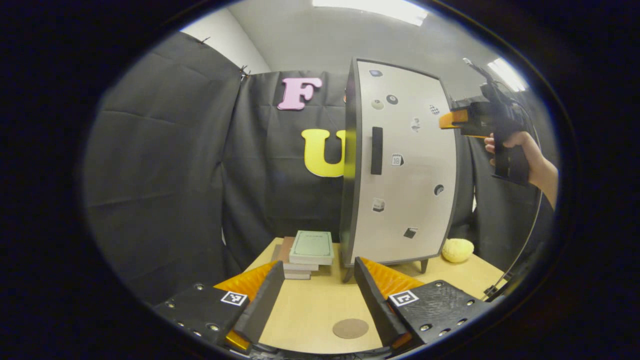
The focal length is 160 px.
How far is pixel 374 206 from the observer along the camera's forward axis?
1.501ft

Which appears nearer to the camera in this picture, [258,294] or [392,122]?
[258,294]

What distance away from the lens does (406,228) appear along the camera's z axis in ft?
1.493

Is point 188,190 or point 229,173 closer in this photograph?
point 188,190

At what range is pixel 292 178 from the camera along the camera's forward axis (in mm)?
954

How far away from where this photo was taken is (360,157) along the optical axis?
44.8 cm

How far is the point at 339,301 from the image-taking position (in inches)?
15.26

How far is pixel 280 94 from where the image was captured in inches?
37.65

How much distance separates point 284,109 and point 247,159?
457 millimetres

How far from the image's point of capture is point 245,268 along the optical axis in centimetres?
100.9

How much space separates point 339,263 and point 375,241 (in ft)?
0.935

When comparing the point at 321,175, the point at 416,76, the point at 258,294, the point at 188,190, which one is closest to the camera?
the point at 258,294

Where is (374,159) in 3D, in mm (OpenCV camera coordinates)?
(157, -74, 427)

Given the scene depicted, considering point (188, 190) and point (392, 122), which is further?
point (188, 190)

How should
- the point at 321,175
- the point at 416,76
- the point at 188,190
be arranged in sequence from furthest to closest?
the point at 321,175 → the point at 188,190 → the point at 416,76

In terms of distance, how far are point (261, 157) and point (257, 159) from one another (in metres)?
0.032

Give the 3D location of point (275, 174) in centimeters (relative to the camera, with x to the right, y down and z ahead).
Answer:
(-26.5, -6.1, 95.8)

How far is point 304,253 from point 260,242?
1.852 ft

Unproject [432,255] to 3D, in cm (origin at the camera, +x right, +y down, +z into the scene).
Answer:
(43.2, 31.1, 43.3)

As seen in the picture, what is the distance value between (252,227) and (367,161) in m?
0.887

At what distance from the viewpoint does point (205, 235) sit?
724mm

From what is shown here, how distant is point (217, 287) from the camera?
0.246 feet

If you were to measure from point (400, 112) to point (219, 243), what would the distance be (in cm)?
121.2
